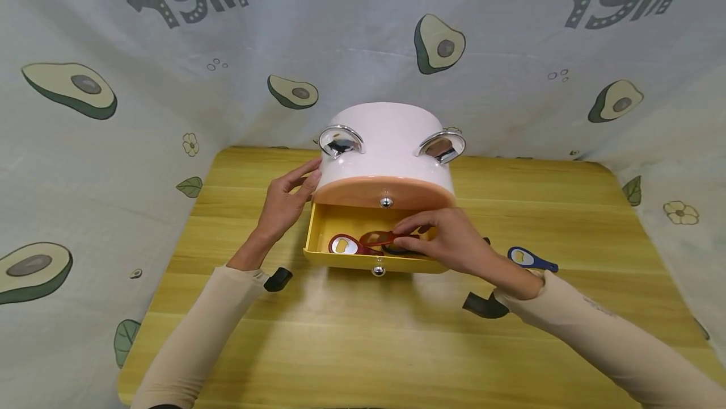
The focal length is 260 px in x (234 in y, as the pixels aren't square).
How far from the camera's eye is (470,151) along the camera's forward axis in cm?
65.4

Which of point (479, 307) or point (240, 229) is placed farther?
point (240, 229)

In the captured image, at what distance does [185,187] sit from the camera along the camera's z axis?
0.580 metres

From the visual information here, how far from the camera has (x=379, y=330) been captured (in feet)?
1.533

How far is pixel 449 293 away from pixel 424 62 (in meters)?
0.466

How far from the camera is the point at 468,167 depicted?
66.4 centimetres

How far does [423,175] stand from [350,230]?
0.172 metres

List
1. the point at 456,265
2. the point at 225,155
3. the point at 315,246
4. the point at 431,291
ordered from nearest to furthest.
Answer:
1. the point at 456,265
2. the point at 315,246
3. the point at 431,291
4. the point at 225,155

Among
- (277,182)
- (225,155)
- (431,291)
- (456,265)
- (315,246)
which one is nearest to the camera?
(456,265)

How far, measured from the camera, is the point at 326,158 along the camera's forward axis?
1.372ft

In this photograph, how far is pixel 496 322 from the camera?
0.478 metres

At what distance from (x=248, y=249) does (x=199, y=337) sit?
12.8 centimetres

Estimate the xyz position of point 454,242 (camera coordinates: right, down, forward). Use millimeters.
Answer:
(124, 52, 320)

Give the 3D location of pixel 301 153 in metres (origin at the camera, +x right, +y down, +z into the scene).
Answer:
(-0.132, -0.146, 0.688)

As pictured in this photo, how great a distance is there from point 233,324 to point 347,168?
28.2 centimetres

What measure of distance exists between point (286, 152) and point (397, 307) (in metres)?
0.481

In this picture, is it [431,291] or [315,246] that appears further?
[431,291]

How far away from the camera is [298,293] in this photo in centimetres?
51.2

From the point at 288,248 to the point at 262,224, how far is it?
0.618 feet

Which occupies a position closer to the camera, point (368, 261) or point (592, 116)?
point (368, 261)

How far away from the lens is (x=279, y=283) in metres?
0.403

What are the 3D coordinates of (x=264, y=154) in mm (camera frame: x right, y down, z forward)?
(-227, -142, 681)

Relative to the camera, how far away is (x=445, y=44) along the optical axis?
1.378ft
